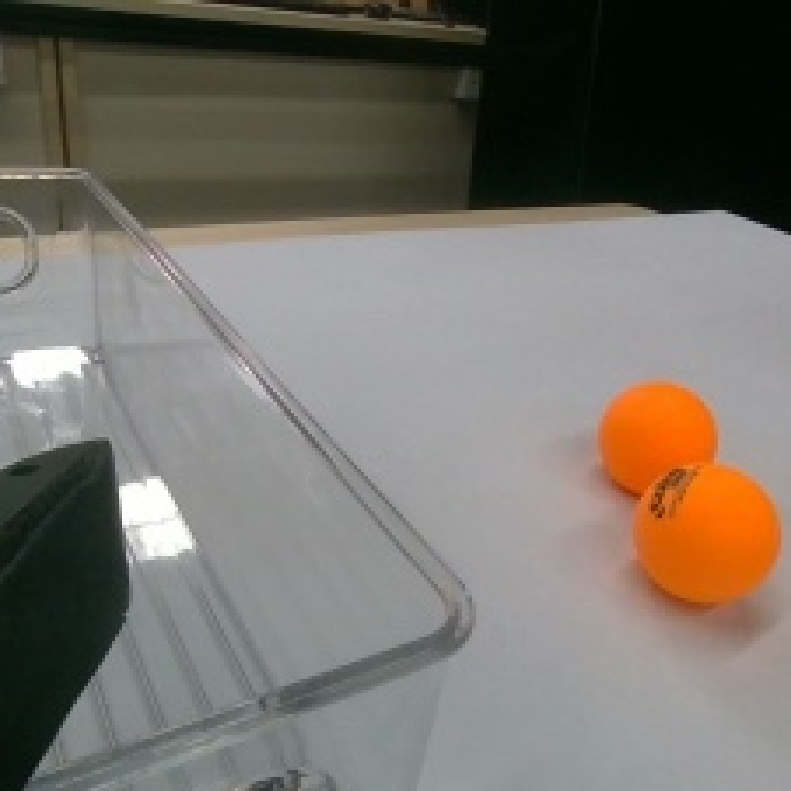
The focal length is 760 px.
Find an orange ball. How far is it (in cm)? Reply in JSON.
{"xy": [705, 516], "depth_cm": 20.2}
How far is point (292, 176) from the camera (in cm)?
165.9
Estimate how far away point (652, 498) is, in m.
0.213
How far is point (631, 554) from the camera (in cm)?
23.9
